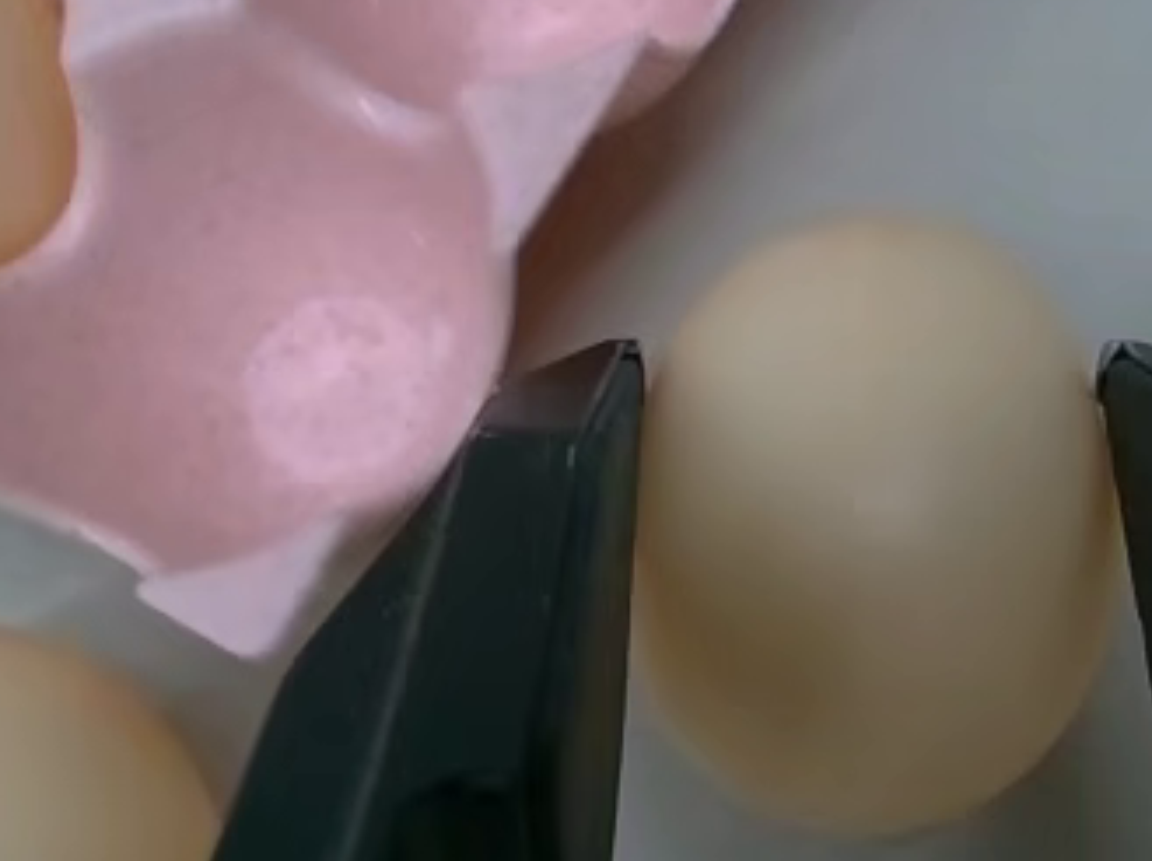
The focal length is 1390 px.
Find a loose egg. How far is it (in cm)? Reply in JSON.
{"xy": [877, 516], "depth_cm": 9.1}
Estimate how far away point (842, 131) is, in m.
0.147
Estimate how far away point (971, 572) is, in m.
0.092
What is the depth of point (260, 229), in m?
0.130
